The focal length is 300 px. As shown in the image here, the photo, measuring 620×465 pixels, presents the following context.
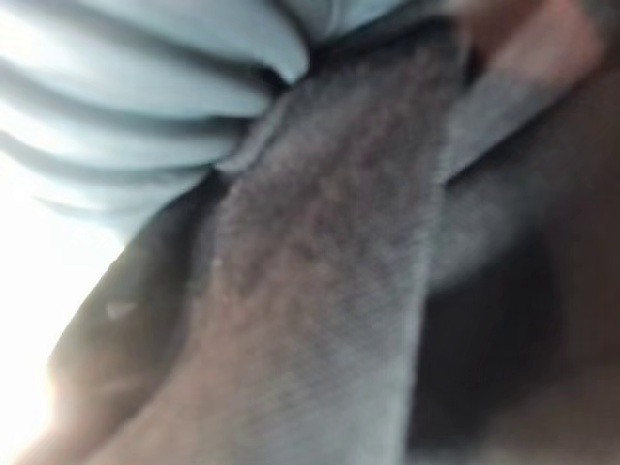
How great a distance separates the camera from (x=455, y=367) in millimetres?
65

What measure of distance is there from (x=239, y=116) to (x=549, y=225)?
0.070m

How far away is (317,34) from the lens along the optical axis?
6.1 centimetres

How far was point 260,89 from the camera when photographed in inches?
2.60

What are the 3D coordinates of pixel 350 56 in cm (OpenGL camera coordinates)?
(1.2, 4.1, -6.5)

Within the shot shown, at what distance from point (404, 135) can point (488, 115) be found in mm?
22

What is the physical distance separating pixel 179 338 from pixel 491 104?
3.38 inches

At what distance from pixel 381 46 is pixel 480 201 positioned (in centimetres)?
4.0

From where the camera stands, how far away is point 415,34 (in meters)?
0.062

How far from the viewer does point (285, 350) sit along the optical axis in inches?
2.21

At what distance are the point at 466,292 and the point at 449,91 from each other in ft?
0.139

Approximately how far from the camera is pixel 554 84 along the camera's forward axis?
0.212 feet

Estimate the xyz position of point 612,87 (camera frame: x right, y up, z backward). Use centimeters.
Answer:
(6.4, 3.2, -6.0)

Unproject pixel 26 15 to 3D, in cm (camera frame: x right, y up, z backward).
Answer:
(-5.5, 4.7, -6.1)

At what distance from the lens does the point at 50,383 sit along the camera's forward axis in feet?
0.217

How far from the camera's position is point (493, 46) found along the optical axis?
0.062 metres

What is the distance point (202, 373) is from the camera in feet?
0.200

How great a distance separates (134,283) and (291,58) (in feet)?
0.206
